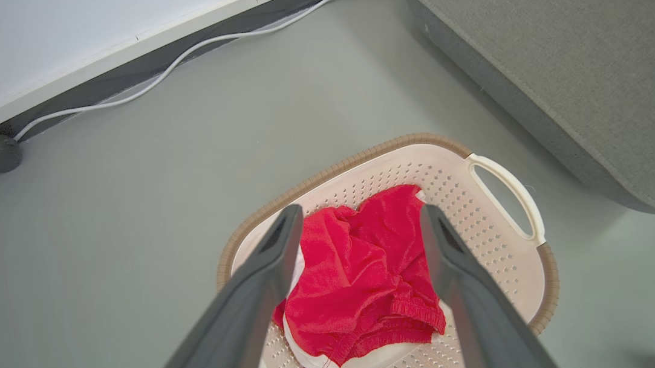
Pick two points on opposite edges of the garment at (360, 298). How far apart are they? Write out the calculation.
Physical span ≈ 15.0 cm
Endpoints: (332, 208), (376, 348)
Apparent span = √((376 - 332)² + (348 - 208)²) = 147 px
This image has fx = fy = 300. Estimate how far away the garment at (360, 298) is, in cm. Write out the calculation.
Depth = focal length × physical span / apparent span = 300 × 15.0 / 147 = 30.6 cm
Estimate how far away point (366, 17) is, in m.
0.512
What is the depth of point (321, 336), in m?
0.280
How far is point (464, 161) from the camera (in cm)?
28.8
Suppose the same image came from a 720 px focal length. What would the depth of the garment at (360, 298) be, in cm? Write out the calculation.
Depth = focal length × physical span / apparent span = 720 × 15.0 / 147 = 73.5 cm
